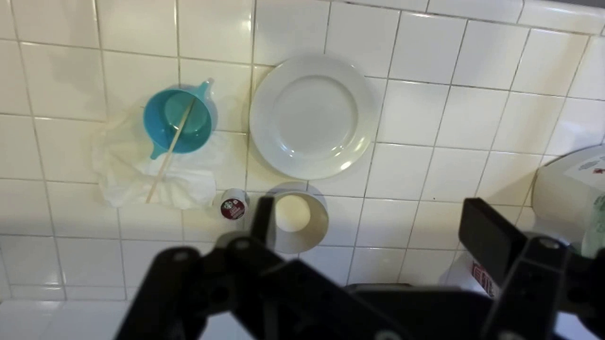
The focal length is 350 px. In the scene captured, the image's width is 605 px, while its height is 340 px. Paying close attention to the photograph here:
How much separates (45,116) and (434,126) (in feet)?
2.086

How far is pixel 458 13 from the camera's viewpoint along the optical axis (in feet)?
1.789

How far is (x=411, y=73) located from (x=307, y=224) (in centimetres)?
31.5

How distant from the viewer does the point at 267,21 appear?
1.701 feet

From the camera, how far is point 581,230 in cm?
56.0

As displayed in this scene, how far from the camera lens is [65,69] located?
0.515m

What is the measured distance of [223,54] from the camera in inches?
20.87

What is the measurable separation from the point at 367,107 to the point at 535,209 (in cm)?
42.0

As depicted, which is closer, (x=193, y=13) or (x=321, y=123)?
(x=193, y=13)

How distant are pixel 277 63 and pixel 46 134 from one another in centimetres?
38.1

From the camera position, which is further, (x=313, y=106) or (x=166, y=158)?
(x=313, y=106)

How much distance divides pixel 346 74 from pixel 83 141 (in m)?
0.435

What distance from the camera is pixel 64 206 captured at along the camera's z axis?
0.601 metres

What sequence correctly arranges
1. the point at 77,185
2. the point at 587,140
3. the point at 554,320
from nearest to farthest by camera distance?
the point at 554,320 → the point at 77,185 → the point at 587,140

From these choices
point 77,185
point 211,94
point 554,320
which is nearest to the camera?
point 554,320

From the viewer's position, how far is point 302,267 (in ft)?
0.315

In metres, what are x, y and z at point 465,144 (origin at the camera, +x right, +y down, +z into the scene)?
(0.295, -0.047, 0.634)

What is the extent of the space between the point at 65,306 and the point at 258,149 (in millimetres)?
494

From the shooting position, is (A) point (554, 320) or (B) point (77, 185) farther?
(B) point (77, 185)

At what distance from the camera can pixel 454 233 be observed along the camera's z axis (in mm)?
709

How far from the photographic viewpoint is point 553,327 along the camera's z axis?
0.074 m

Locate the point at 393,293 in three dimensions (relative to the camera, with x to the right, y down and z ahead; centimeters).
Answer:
(2.5, 3.4, 9.6)

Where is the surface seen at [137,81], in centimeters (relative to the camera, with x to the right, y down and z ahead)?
(-25.4, -13.6, 53.2)
